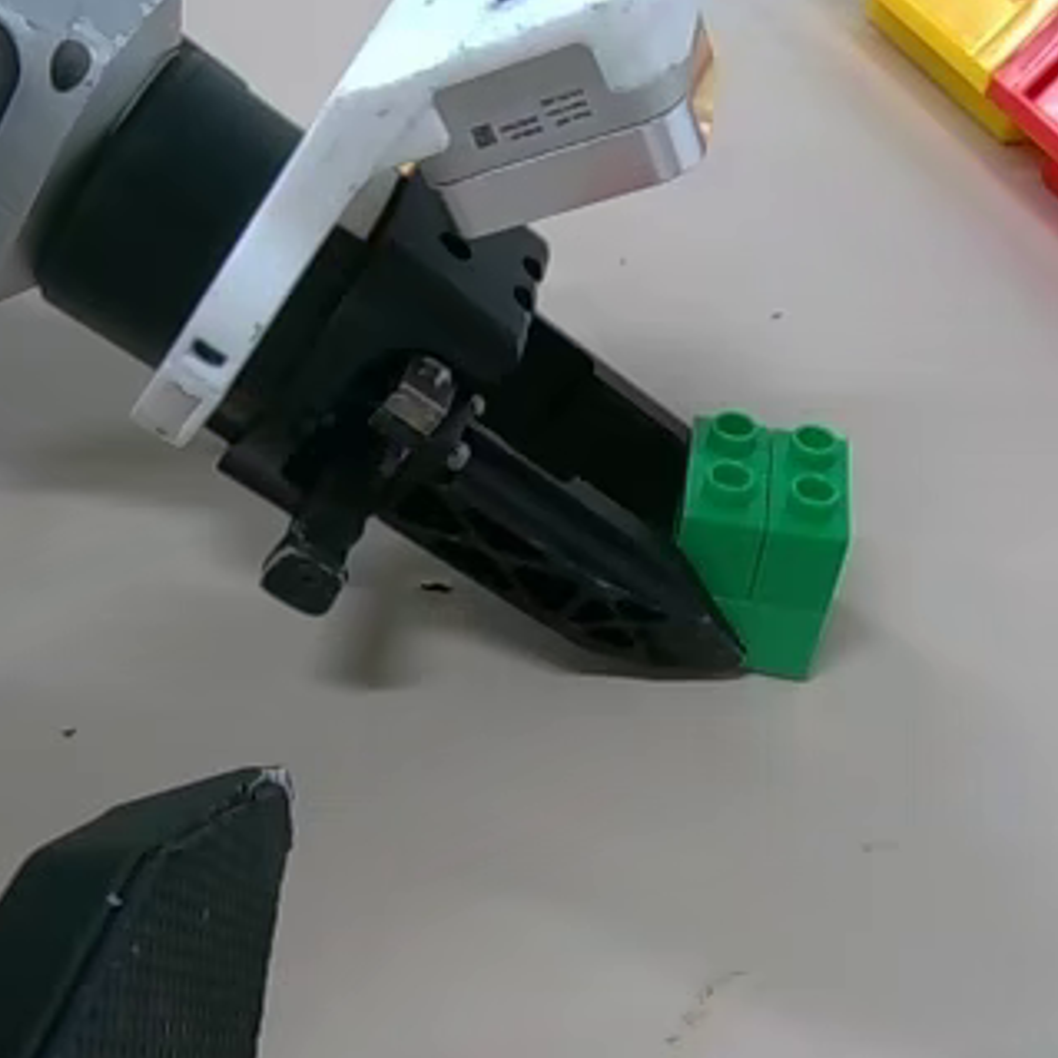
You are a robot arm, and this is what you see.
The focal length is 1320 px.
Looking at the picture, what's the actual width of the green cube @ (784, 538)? 2.9 centimeters
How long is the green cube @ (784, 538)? 4.4 centimeters
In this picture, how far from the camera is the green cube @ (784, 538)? 22.7 centimeters
